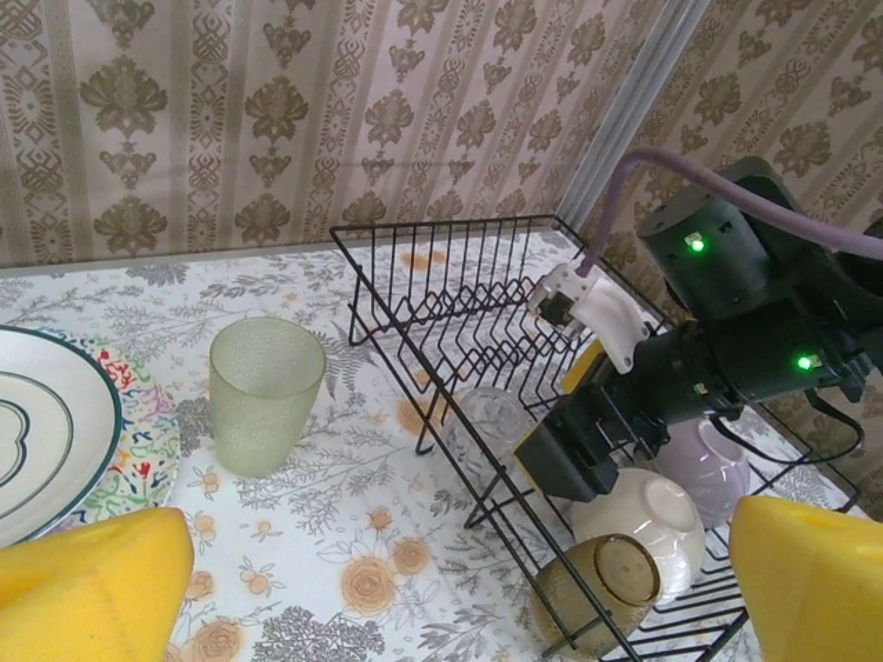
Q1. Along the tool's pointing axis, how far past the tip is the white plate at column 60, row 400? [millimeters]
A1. 265 mm

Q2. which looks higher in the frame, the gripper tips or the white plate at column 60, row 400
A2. the white plate at column 60, row 400

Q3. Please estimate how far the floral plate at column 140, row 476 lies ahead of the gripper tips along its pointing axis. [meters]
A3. 0.229 m

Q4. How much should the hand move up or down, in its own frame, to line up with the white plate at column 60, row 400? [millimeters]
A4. down by 148 mm

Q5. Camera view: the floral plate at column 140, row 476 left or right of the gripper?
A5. left

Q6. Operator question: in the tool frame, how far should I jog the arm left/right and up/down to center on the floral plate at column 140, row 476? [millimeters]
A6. left by 223 mm, then down by 189 mm

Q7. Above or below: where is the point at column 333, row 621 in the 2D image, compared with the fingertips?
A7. below

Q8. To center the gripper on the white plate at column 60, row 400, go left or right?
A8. left

